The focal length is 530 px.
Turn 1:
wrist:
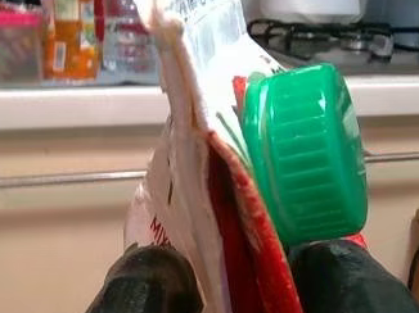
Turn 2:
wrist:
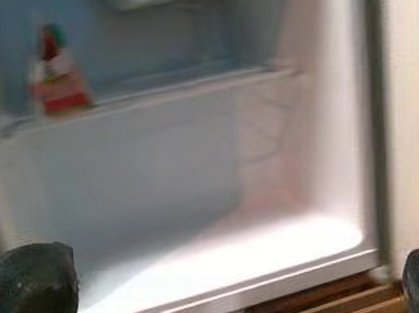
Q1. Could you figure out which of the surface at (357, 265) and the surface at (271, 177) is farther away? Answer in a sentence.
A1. In this photo, of the surface at (357, 265) and the surface at (271, 177), the more distant one is the surface at (271, 177).

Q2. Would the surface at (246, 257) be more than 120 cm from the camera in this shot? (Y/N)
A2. N

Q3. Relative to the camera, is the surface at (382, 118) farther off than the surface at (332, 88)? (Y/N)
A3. N

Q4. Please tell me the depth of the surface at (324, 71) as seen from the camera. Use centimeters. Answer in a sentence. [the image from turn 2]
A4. The distance between the lens and the surface at (324, 71) is 58.9 cm.

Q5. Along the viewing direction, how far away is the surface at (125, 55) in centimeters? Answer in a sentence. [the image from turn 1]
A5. From where the picture was taken, the surface at (125, 55) is about 60.6 cm away.

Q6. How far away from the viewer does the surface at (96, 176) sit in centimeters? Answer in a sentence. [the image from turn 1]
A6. The distance from the camera to the surface at (96, 176) is 53.7 cm.

